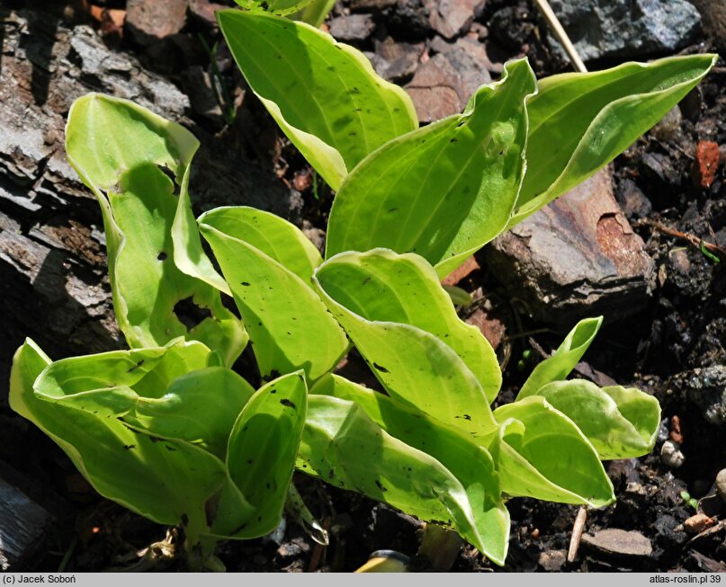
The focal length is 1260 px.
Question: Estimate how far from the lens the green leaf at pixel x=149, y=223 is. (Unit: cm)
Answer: Estimated at 31 cm.

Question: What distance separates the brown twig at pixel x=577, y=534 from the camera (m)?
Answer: Roughly 0.35 m.

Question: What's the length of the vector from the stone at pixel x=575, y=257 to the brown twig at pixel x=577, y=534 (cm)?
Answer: Estimated: 8 cm.

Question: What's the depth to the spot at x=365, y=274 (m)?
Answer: The depth is 0.28 m.

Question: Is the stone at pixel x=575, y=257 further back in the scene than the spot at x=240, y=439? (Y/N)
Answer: Y

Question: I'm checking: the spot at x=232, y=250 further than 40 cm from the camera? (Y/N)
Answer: N

